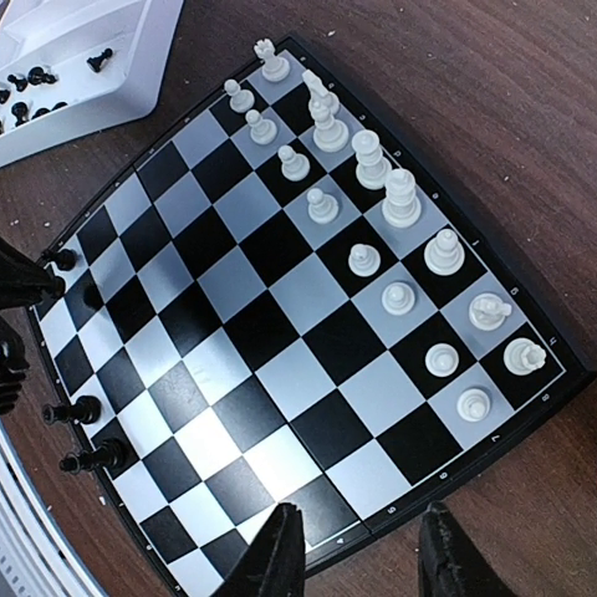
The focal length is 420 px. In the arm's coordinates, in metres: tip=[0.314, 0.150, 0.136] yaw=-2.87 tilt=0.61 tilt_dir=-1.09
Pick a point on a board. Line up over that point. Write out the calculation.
Board: pixel (251, 370)
Spot straight below the gripper: (391, 446)
Offset right in the image ~ -0.072 m
Offset up in the image ~ 0.039 m
Image right, in the arm's axes = (cos(yaw), sin(yaw)) = (cos(-2.87), sin(-2.87)) = (-0.963, -0.268)
Image up, in the arm's axes = (-sin(yaw), cos(yaw)) = (0.268, -0.963)
Move = offset right * image right + offset up * image up = -0.072 * (-0.963, -0.268) + 0.039 * (0.268, -0.963) = (0.080, -0.018) m
Target = tip + move = (0.314, 0.150) + (0.080, -0.018) = (0.394, 0.132) m
Distance to move = sqrt(0.080**2 + (-0.018)**2) = 0.082 m
Lined up before moving (within 0.02 m)? 0.082 >= 0.02, so no
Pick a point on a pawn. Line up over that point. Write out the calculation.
Pawn: pixel (263, 127)
Spot straight below the gripper: (391, 446)
Offset right in the image ~ -0.066 m
Offset up in the image ~ 0.173 m
Image right, in the arm's axes = (cos(yaw), sin(yaw)) = (cos(-2.87), sin(-2.87)) = (-0.963, -0.268)
Image up, in the arm's axes = (-sin(yaw), cos(yaw)) = (0.268, -0.963)
Move = offset right * image right + offset up * image up = -0.066 * (-0.963, -0.268) + 0.173 * (0.268, -0.963) = (0.110, -0.149) m
Target = tip + move = (0.314, 0.150) + (0.110, -0.149) = (0.424, 0.001) m
Distance to move = sqrt(0.110**2 + (-0.149)**2) = 0.185 m
Lined up before moving (within 0.02 m)? 0.185 >= 0.02, so no
